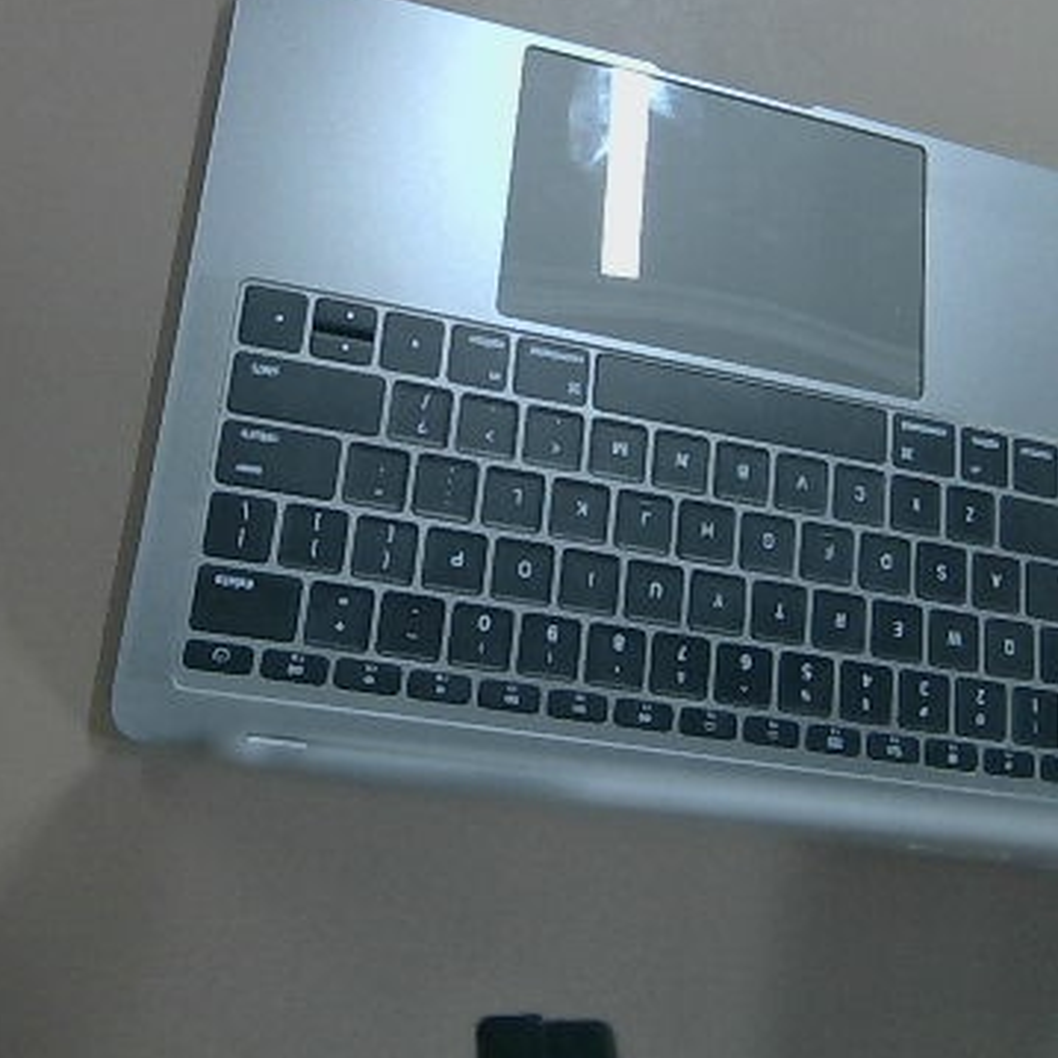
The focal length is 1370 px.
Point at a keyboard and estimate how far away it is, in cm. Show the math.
Position in the image: (478, 523)
Opposite edges: (645, 744), (698, 370)
Apparent size = √((698 − 645)² + (744 − 370)²) = 378 px
Real size ≈ 10.5 cm
Distance from the camera = focal length × real size / apparent size = 1370 × 10.5 / 378 = 38.1 cm
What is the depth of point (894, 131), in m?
0.436
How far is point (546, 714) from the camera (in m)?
0.359
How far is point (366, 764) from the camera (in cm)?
34.9
